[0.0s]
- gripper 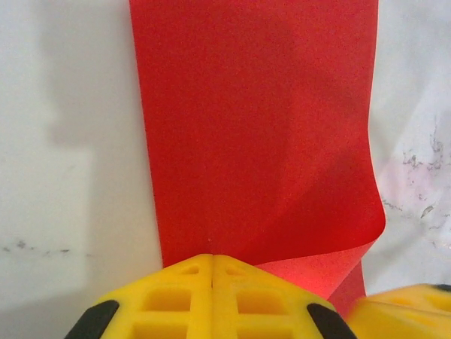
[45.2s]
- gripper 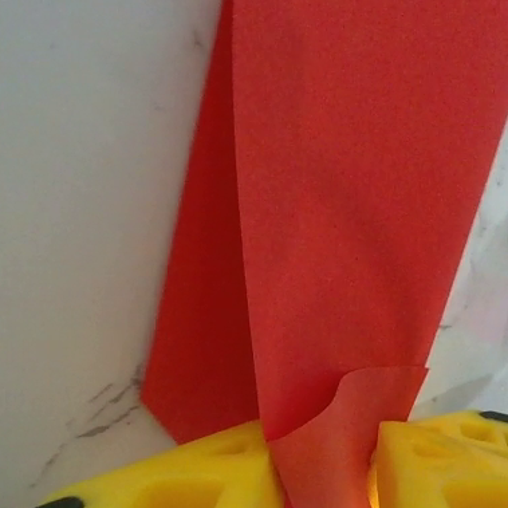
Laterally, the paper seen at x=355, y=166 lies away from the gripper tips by 4 millimeters right.
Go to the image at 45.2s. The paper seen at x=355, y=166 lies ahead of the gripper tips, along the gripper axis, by 39 millimeters.
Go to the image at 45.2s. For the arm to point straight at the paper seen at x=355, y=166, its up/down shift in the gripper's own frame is 40 millimeters up.
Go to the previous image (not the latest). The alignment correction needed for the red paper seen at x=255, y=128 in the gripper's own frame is 13 millimeters right and 41 millimeters up.
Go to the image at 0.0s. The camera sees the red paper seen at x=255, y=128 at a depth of 93 millimeters.
